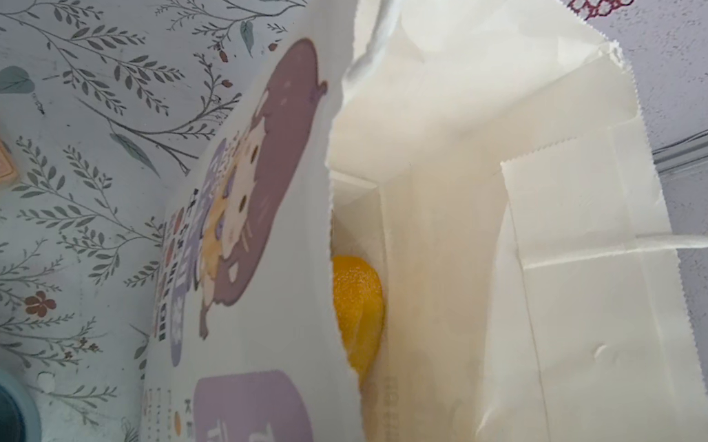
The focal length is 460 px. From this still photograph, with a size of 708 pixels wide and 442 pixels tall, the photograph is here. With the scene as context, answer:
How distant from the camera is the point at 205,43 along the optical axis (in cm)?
38.3

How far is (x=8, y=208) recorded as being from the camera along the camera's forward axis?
281 mm

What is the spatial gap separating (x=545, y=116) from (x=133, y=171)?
0.271 m

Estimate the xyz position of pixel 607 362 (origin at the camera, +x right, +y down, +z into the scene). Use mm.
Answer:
(91, 48, 163)

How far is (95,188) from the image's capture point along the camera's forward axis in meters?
0.310

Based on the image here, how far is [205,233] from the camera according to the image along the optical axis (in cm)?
16.4

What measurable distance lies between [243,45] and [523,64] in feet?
0.970

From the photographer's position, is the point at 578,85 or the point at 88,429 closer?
the point at 578,85

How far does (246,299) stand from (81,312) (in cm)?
22.4

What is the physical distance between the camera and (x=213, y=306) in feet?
0.459

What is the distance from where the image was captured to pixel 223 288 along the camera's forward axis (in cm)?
13.2

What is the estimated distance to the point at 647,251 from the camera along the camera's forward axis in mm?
162

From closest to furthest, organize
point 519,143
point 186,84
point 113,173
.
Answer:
1. point 519,143
2. point 113,173
3. point 186,84

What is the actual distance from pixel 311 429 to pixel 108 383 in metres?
0.257

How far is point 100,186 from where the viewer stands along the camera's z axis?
312 millimetres

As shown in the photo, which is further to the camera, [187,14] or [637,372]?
[187,14]

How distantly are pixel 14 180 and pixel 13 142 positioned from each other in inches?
0.99

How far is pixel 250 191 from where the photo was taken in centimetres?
12.4

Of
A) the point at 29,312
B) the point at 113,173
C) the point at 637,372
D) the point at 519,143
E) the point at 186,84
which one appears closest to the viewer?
the point at 637,372

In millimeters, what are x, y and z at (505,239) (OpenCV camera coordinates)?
(64, 8, 196)

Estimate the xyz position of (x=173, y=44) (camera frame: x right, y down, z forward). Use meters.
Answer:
(-0.142, -0.130, 0.367)

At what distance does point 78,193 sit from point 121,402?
0.127 metres
